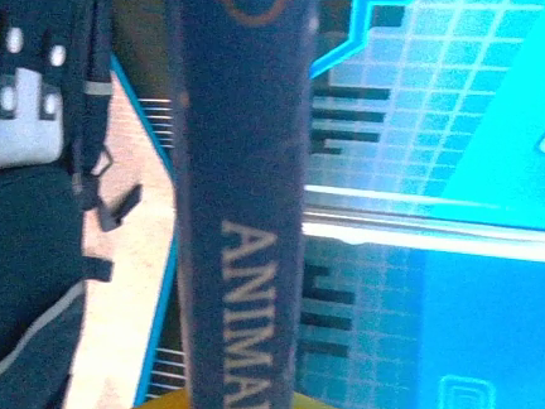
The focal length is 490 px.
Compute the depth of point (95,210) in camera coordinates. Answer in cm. 51.1 cm
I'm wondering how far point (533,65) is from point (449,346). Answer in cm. 44.2 cm
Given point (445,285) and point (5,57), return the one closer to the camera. point (5,57)
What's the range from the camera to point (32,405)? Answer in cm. 30.3 cm
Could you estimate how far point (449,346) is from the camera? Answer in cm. 76.2 cm
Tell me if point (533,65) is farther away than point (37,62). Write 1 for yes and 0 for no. 1
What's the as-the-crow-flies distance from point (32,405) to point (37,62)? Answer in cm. 22.2 cm
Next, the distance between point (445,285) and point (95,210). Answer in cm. 56.3 cm
